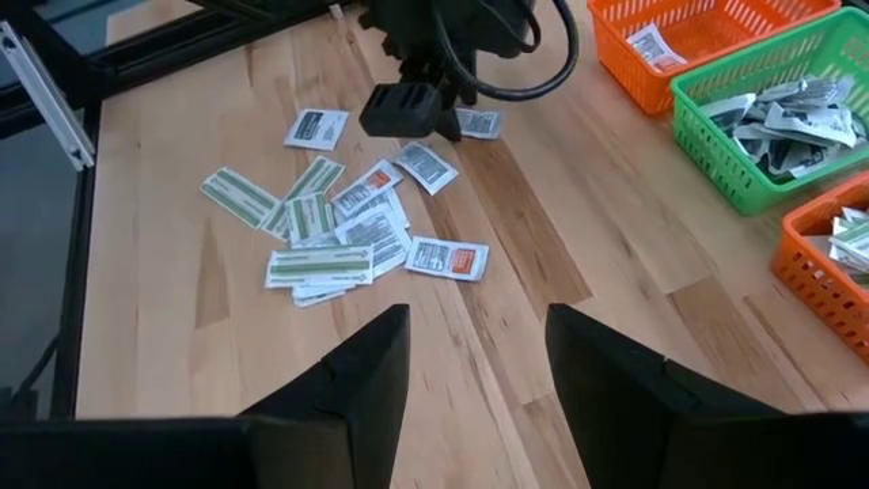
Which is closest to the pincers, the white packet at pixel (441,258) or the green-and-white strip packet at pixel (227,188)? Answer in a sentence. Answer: The white packet is the nearer one.
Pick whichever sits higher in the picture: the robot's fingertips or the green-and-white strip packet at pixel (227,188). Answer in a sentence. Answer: In the picture, the green-and-white strip packet at pixel (227,188) appears higher than the robot's fingertips.
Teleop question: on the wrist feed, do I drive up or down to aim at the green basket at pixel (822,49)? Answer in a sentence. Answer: Nudge it up.
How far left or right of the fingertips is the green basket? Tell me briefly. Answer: Should be 11 inches to the right.
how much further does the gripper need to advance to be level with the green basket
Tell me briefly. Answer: 11 inches.
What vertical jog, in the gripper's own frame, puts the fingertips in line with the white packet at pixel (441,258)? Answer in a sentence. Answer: The gripper should go 3 inches down.
